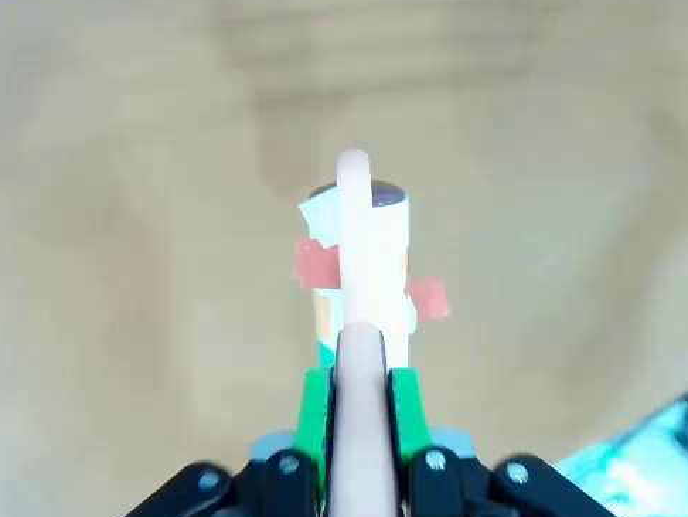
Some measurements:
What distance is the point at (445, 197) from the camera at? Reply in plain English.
Measured from the camera, the point at (445, 197) is 40.9 centimeters away.

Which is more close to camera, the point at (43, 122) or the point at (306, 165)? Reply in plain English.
When the point at (43, 122) and the point at (306, 165) are compared by distance to the camera, the closer is the point at (43, 122).

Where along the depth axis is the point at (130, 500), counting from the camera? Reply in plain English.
Seen from the camera, the point at (130, 500) lies at a depth of 41.0 centimeters.

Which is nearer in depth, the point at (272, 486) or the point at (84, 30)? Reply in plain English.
Out of the point at (272, 486) and the point at (84, 30), closest to the camera is the point at (272, 486).

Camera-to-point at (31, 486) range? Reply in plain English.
As far as I can tell, the point at (31, 486) is 37.5 centimeters from the camera.

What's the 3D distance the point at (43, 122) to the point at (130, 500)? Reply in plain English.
The distance from the point at (43, 122) to the point at (130, 500) is 33.4 centimeters.

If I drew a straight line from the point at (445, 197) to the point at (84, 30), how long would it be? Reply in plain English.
From the point at (445, 197) to the point at (84, 30) it is 29.9 centimeters.

